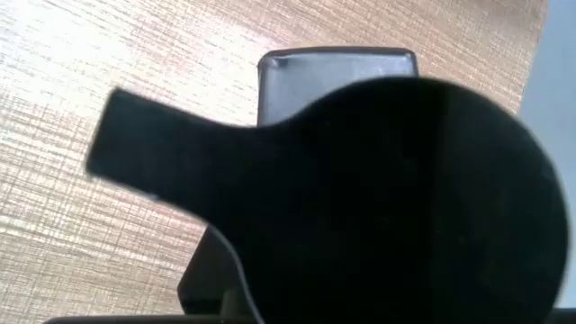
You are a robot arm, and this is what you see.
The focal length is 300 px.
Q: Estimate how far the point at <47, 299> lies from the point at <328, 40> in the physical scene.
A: 19.1 centimeters
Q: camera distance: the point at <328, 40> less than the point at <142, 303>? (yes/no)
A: no
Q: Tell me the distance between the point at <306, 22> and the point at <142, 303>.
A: 17.0 centimeters
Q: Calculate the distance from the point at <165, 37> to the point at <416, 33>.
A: 14.5 centimeters
